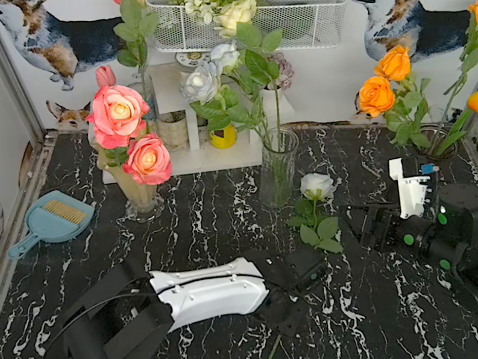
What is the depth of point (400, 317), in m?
0.903
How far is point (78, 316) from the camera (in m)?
0.506
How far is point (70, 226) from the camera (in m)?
1.033
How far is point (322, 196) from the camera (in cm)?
106.6
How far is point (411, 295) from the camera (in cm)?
93.6
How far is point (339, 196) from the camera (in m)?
1.103
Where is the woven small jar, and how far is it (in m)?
(172, 127), 1.136 m
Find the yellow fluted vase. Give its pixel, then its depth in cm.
(143, 205), 104.0 cm
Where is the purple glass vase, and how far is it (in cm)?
(433, 143), 95.0 cm
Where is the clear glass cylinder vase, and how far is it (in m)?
(278, 149), 0.999 m
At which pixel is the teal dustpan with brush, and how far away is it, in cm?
(55, 216), 104.6 cm
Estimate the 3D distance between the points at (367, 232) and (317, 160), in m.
0.520
